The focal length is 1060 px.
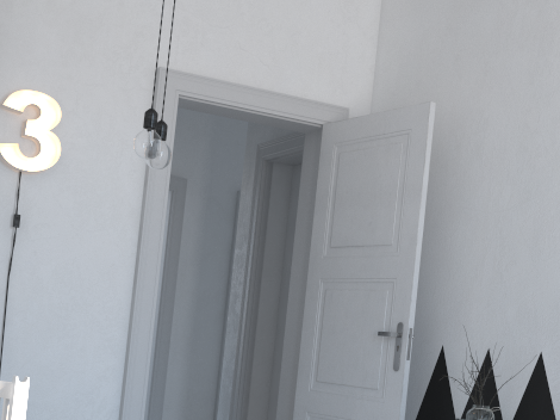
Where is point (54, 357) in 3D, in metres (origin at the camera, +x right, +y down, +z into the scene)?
(-1.00, 0.65, 4.60)

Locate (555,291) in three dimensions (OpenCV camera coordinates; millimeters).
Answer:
(1029, 307, 3979)

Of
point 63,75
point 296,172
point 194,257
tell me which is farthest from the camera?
point 194,257

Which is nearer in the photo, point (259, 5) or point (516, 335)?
point (516, 335)

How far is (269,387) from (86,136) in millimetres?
2179

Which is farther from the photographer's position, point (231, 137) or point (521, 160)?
point (231, 137)

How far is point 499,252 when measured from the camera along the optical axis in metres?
4.31

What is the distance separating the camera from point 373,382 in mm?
4593

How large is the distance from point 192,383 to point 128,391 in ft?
11.2

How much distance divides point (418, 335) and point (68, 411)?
1.60 meters

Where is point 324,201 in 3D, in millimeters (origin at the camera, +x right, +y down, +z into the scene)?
(214, -40, 5120)

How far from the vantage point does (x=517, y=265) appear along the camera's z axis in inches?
165

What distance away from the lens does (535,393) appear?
3.98m

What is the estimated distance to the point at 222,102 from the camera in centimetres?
502

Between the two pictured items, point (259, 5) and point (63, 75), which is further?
point (259, 5)

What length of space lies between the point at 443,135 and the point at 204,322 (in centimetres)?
380

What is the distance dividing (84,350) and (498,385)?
181 centimetres

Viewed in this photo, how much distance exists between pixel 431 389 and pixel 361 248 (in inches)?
28.2

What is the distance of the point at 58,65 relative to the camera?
4721 millimetres

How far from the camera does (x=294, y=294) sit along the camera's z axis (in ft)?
17.3

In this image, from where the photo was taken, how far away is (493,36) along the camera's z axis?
4595 mm

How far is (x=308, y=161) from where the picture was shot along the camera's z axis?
212 inches

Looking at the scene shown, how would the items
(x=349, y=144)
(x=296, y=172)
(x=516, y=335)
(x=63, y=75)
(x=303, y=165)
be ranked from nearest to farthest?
(x=516, y=335) < (x=63, y=75) < (x=349, y=144) < (x=303, y=165) < (x=296, y=172)
